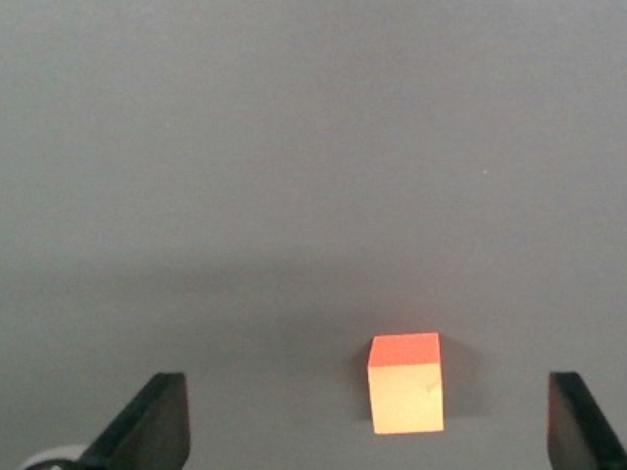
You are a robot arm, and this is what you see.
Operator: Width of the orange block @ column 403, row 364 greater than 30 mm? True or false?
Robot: True.
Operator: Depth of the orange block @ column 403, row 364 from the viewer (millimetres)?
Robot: Approximately 513 mm.
